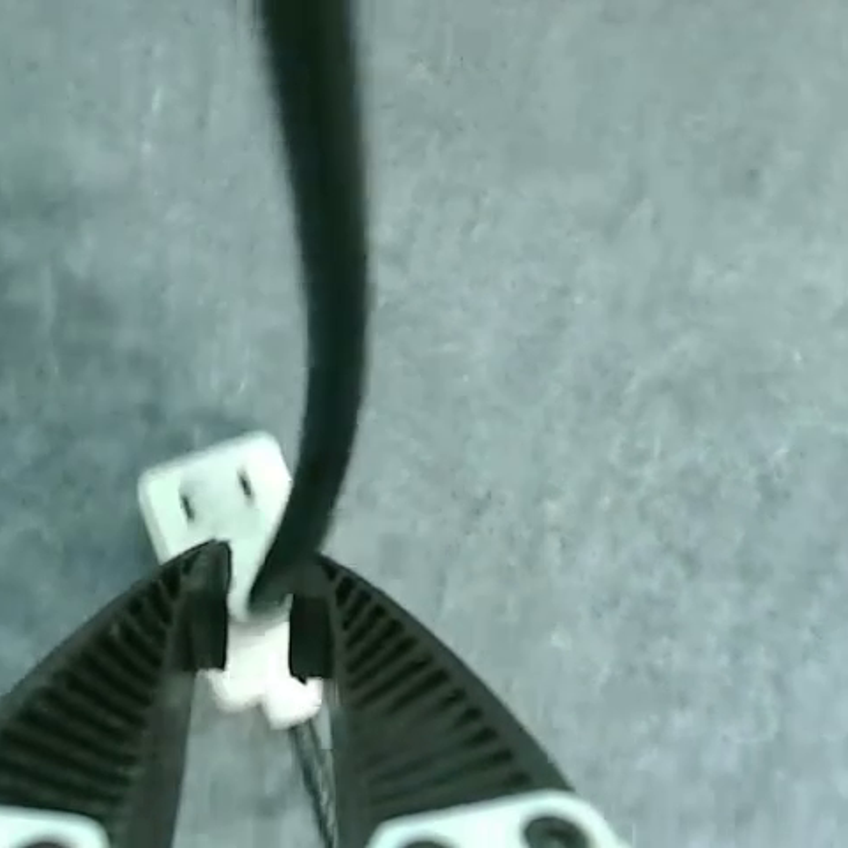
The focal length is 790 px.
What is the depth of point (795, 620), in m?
0.16
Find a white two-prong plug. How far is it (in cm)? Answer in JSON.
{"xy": [218, 500], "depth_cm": 14.8}
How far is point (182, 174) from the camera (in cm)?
16.6
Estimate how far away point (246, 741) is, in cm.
15.1
